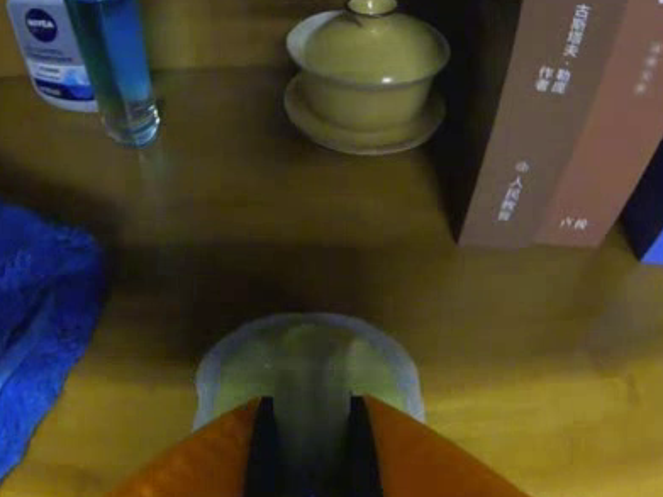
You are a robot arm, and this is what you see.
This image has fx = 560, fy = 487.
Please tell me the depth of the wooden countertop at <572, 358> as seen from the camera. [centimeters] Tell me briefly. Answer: Around 21.5 centimeters.
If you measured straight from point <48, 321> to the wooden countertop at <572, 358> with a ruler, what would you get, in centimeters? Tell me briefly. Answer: Looks like 21.1 centimeters.
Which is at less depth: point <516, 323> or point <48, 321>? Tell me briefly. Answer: Point <48, 321> is closest.
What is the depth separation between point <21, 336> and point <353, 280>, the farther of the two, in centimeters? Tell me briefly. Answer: Estimated 6.0 centimeters.
